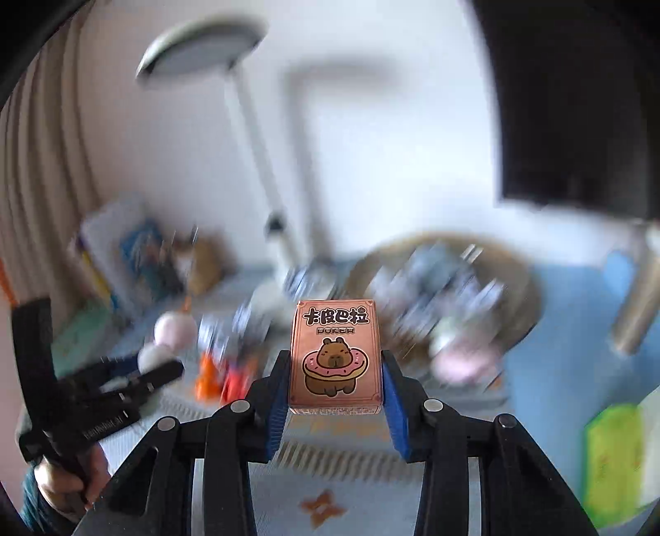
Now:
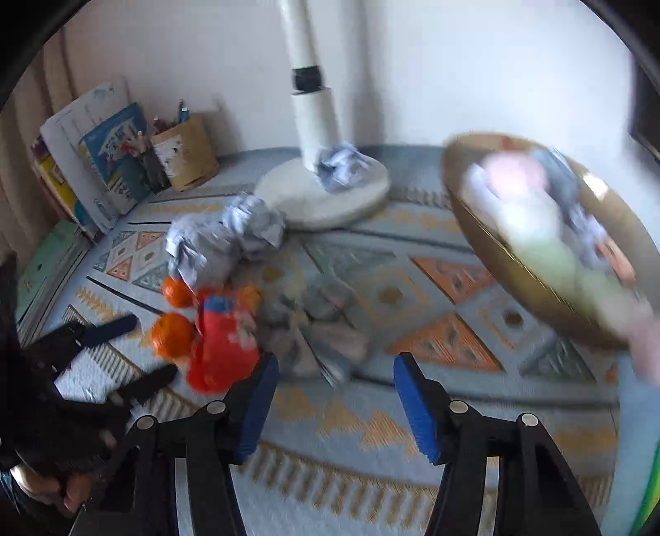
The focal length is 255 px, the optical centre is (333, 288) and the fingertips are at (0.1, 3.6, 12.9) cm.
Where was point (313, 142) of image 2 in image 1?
[282, 265]
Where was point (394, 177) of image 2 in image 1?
[340, 283]
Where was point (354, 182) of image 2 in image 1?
[311, 292]
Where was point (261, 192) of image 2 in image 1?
[255, 302]
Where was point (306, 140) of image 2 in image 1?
[278, 265]
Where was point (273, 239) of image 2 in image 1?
[262, 336]
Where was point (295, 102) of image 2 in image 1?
[268, 239]
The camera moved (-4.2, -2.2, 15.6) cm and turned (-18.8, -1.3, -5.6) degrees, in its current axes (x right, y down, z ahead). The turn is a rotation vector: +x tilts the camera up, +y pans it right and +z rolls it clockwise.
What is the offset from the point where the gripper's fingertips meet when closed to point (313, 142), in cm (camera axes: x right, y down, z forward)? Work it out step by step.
Match in image 1: (282, 265)
Lens distortion: too large to triangulate
Estimated depth ≈ 25.3 cm
Right of the camera ≈ -2.3 cm
Down from the camera ≈ -16.6 cm
Offset = (right, down, depth) - fingertips = (-2.3, -16.6, 25.3) - (0.1, 3.6, 12.9) = (-2.4, -20.2, 12.4) cm
Between the fingers? no
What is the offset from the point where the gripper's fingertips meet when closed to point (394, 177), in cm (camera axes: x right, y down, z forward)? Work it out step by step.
Match in image 1: (340, 283)
Lens distortion: too large to triangulate
Estimated depth ≈ 28.0 cm
Right of the camera ≈ 7.4 cm
Down from the camera ≈ -13.4 cm
Offset = (right, down, depth) - fingertips = (7.4, -13.4, 28.0) - (0.1, 3.6, 12.9) = (7.3, -17.0, 15.1) cm
Between the fingers? no
